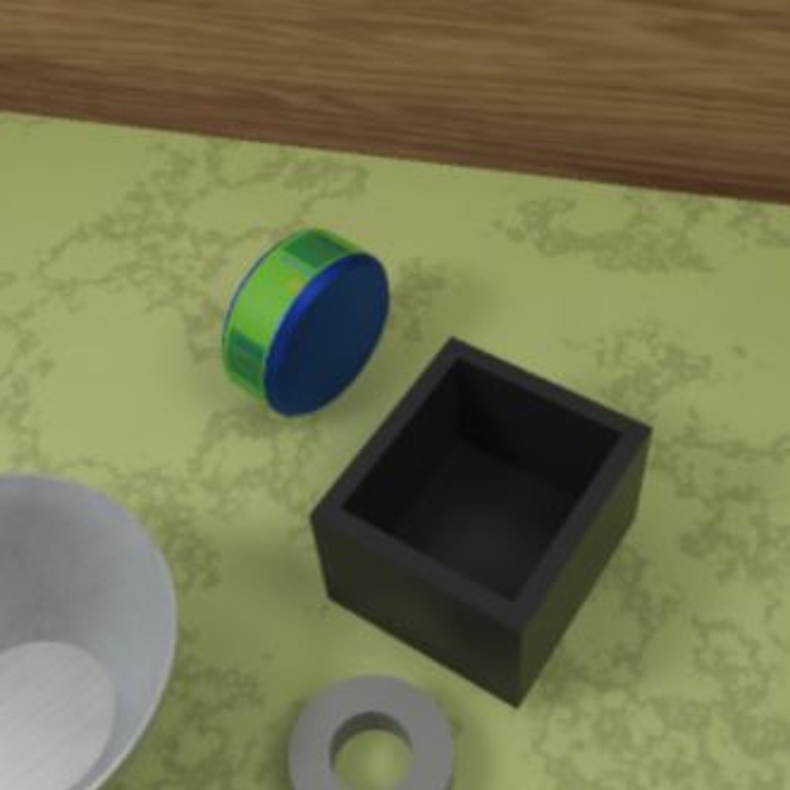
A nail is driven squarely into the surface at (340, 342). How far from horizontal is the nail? ~0 degrees
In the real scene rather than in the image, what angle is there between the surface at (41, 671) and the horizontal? ~0 degrees
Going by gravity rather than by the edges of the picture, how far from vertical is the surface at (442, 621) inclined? ~0 degrees
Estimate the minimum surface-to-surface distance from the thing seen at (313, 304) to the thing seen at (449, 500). ~5.5 cm
